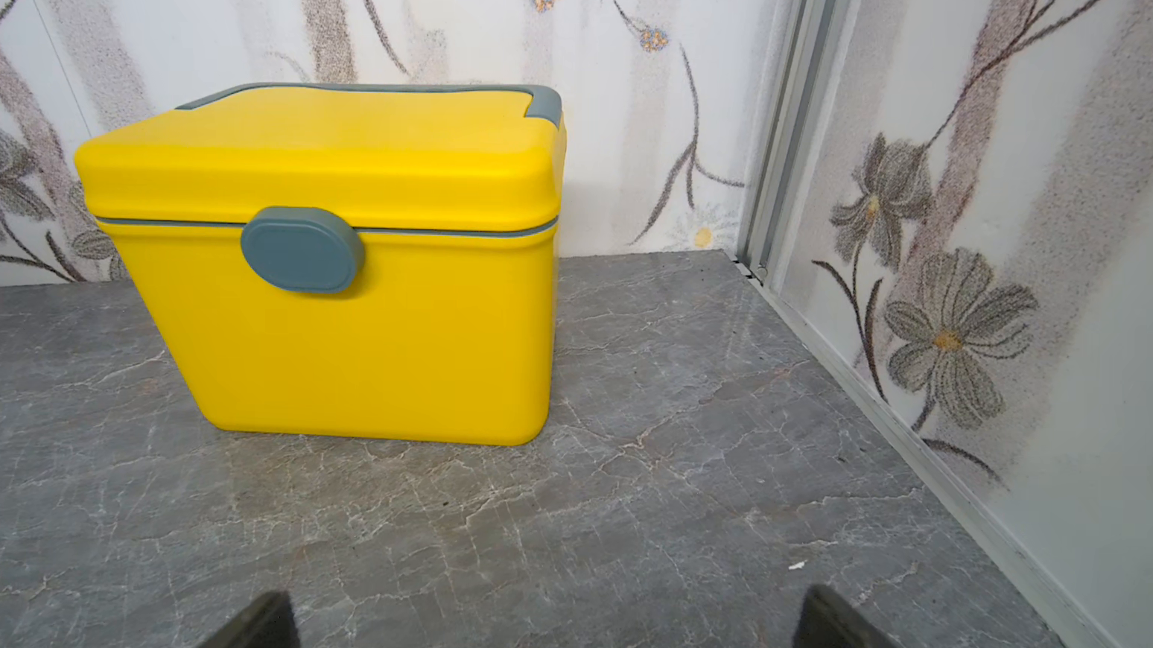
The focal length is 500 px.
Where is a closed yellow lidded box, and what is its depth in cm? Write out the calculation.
Pixel: (368, 337)
Edge pixels: (122, 257), (556, 266)
Apparent size = sqrt((556 - 122)^2 + (266 - 257)^2) = 434 px
True size ≈ 19.7 cm
Distance from the camera = focal length * true size / apparent size = 500 * 19.7 / 434 = 22.7 cm
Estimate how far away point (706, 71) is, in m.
0.424
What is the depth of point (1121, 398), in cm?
24.1
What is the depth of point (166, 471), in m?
0.274
